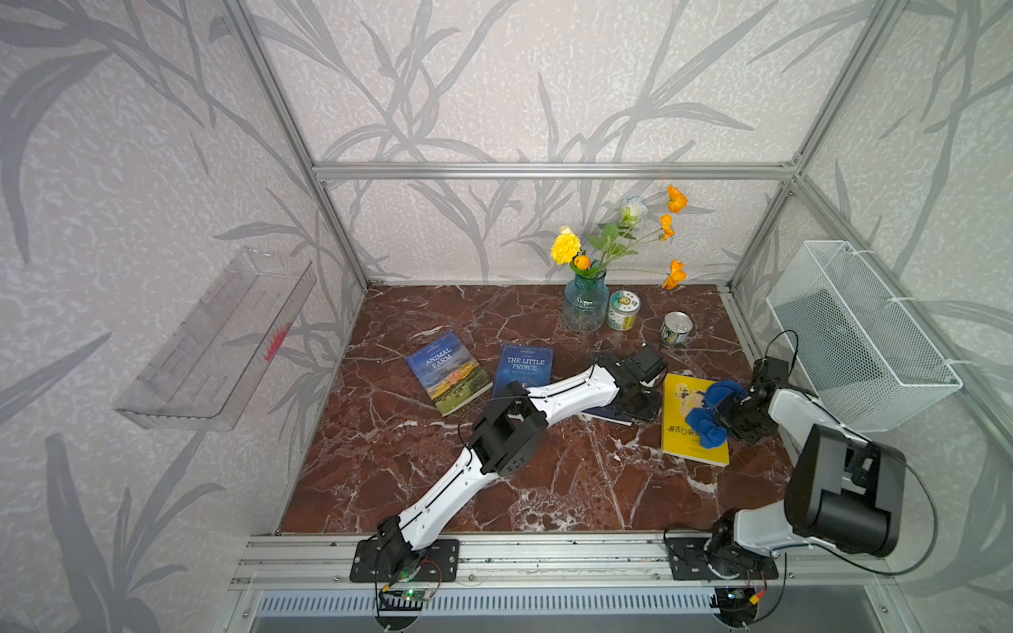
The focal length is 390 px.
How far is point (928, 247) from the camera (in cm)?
67.3
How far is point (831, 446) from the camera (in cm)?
46.1
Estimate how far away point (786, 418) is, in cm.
60.1
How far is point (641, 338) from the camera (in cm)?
110.2
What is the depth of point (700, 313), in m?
1.159
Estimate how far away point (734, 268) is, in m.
1.228
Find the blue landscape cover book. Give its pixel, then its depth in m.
(446, 368), 1.021 m
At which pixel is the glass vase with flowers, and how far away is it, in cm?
(586, 299), 104.6 cm
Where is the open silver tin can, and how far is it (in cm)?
(678, 326), 105.8 cm
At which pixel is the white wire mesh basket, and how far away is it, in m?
(815, 300), 0.946 m
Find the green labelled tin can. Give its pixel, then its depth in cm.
(624, 305), 106.7 cm
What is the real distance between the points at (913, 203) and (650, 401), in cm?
59.6
